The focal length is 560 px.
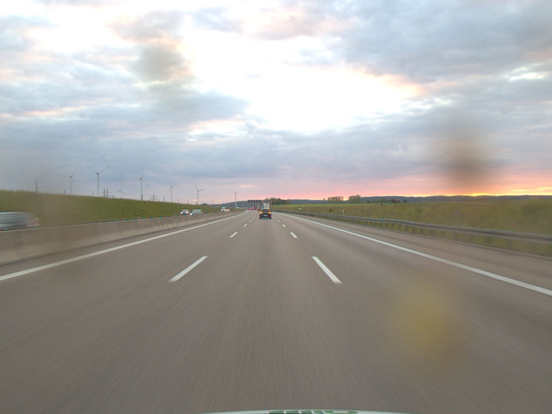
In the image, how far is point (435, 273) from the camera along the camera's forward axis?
44.7 feet

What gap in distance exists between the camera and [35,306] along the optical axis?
28.8 ft

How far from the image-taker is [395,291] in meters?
10.7

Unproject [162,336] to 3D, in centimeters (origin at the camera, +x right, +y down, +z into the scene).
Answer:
(-137, 149, 677)

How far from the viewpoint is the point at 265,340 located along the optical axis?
21.6ft

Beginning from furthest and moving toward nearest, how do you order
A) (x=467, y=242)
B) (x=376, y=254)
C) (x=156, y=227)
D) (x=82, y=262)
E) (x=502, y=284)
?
(x=156, y=227)
(x=467, y=242)
(x=376, y=254)
(x=82, y=262)
(x=502, y=284)

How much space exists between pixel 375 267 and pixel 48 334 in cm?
987

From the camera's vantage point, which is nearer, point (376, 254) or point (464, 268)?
point (464, 268)

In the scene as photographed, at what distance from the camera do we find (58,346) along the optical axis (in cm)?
630

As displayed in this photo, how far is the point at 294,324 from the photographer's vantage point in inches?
294

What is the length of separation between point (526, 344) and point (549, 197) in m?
22.7

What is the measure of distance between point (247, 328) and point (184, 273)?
6.40m

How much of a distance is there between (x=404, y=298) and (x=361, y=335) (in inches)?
125

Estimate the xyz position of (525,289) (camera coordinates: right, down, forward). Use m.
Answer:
(4.93, 1.55, 10.93)

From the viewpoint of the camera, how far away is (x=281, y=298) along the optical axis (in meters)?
9.65

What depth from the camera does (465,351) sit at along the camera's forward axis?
6050 mm

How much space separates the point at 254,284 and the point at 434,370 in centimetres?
636

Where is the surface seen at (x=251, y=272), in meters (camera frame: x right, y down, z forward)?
(-0.60, 1.53, 13.72)

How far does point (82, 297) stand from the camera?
9.78 metres

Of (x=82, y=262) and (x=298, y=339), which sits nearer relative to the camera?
(x=298, y=339)

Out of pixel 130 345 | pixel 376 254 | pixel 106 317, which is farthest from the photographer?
pixel 376 254

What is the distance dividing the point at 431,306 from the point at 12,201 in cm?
7114
